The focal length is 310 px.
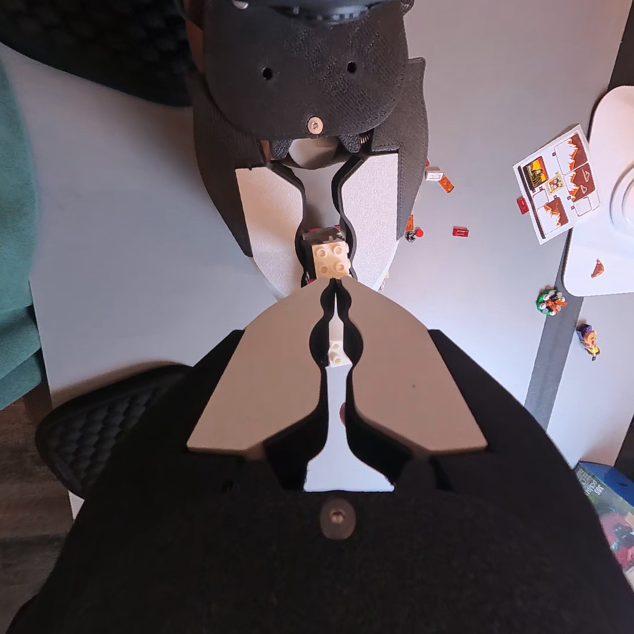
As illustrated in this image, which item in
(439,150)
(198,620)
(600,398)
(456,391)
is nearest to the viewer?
(198,620)

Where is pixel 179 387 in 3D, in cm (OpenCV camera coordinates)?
(-3.3, 1.7, 8.1)

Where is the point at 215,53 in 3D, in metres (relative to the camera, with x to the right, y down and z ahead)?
(-0.034, -0.089, 0.102)

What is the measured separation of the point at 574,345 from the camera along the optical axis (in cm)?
39.0

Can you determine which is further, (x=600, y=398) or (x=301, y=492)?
(x=600, y=398)

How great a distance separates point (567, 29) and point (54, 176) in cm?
49.4

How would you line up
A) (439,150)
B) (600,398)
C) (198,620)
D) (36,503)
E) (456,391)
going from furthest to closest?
(36,503) → (600,398) → (439,150) → (456,391) → (198,620)

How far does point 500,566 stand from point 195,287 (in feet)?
1.050

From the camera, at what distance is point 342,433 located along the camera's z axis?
0.399m

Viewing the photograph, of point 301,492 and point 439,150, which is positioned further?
point 439,150

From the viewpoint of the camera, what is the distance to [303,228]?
1.020 feet

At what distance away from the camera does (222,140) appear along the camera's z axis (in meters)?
0.121

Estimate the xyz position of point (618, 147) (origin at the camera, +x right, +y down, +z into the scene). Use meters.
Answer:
(0.331, -0.187, 0.306)

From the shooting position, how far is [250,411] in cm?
7.4

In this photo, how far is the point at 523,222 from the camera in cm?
32.9

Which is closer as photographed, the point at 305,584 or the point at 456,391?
the point at 305,584

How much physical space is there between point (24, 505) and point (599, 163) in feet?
6.322

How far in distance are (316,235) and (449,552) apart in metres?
0.157

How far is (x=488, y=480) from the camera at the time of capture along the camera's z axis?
0.189 ft

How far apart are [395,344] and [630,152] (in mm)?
436

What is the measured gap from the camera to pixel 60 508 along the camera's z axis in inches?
51.94

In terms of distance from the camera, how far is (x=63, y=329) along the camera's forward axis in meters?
0.323

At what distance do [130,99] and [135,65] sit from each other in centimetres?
3.0
